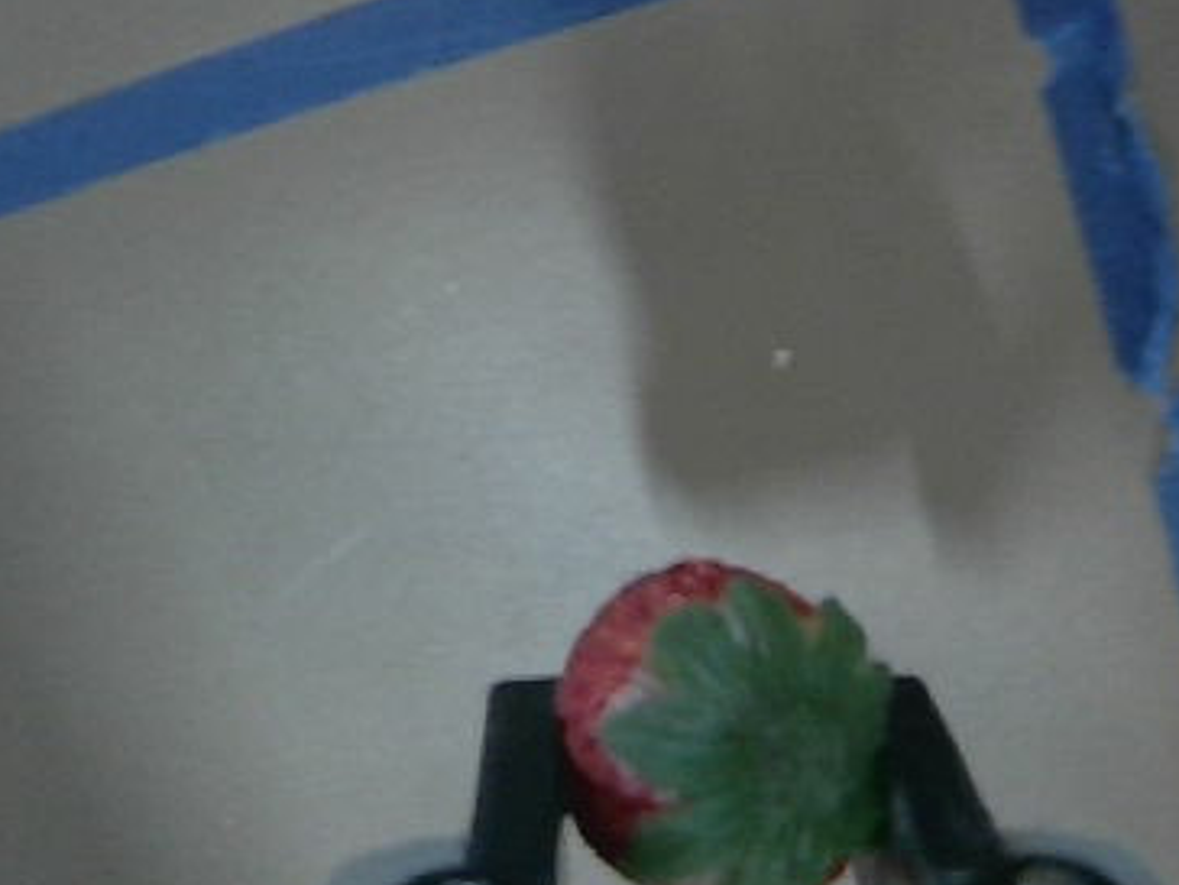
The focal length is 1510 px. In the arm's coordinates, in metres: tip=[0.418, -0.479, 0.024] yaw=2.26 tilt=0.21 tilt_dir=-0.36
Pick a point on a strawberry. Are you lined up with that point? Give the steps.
Strawberry: pixel (723, 698)
Going straight down, the gripper lands at: (708, 773)
Gap right in the image ≈ 0.005 m
Gap up in the image ≈ 0.022 m
Image right, in the arm's axes = (cos(yaw), sin(yaw)) = (cos(2.26), sin(2.26)) = (-0.636, 0.772)
Image up, in the arm's axes = (-sin(yaw), cos(yaw)) = (-0.772, -0.636)
Move = gap right * image right + gap up * image up = 0.005 * (-0.636, 0.772) + 0.022 * (-0.772, -0.636) = (-0.020, -0.010) m
Goal = tip + move = (0.418, -0.479) + (-0.020, -0.010) = (0.398, -0.489) m
Length of the move = sqrt((-0.020)^2 + (-0.010)^2) = 0.022 m
Lined up (within 0.02 m)? 0.022 >= 0.02, so no
